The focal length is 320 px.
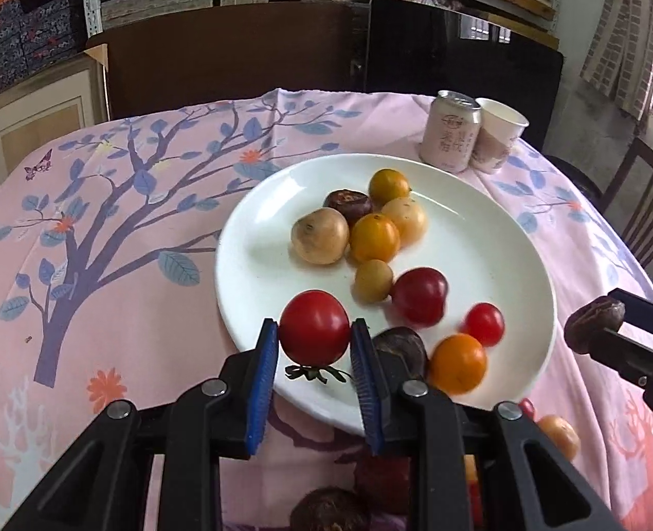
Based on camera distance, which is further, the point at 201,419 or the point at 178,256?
the point at 178,256

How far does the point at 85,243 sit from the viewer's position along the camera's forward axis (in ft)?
0.774

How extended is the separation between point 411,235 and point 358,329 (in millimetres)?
150

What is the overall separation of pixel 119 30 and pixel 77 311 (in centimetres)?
100.2

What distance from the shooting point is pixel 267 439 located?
0.519ft

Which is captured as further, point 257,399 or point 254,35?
point 254,35

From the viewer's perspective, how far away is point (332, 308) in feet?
0.398

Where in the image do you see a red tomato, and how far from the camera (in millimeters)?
(313, 326), 117 millimeters

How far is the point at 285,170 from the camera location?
26.8cm

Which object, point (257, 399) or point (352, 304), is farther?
point (352, 304)

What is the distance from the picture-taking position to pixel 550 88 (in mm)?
997

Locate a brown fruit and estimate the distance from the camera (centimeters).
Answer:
(330,522), 11.5 centimeters

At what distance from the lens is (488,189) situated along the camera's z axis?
0.342 metres

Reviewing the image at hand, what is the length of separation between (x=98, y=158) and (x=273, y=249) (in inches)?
11.89

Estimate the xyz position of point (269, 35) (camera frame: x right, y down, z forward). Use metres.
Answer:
(-0.175, -0.724, 0.798)

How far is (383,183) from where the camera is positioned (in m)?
0.265

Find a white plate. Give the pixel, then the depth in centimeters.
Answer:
(497,242), 25.8 centimeters

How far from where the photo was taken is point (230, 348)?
0.636ft

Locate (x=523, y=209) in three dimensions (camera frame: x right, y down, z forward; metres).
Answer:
(0.234, -0.063, 0.318)

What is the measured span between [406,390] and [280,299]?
0.150 meters
